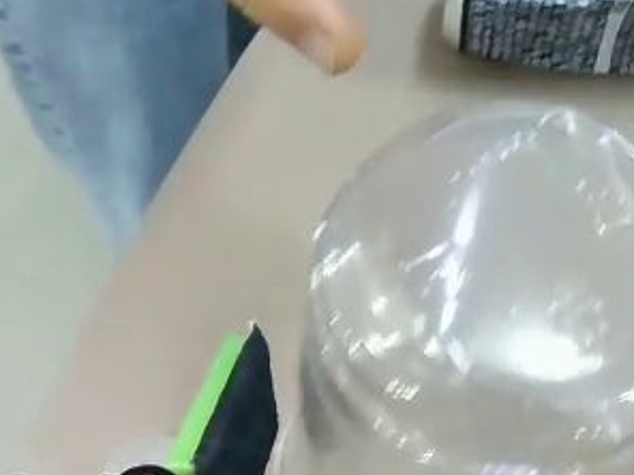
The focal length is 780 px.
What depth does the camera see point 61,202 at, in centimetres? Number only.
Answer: 128.1
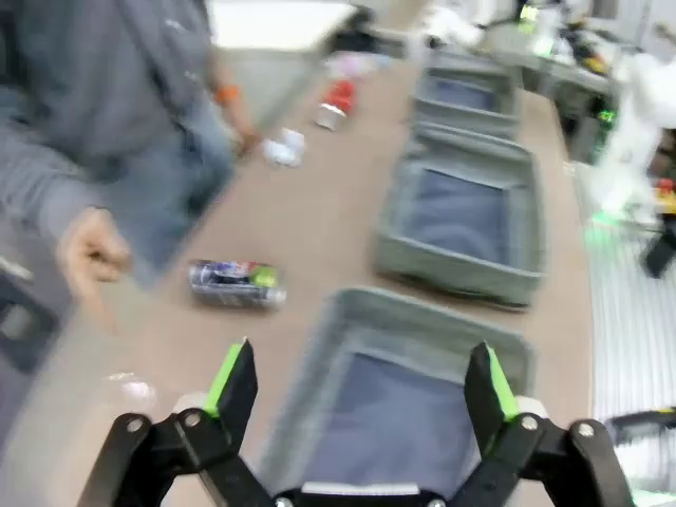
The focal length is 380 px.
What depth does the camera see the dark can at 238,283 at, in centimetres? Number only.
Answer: 44.6
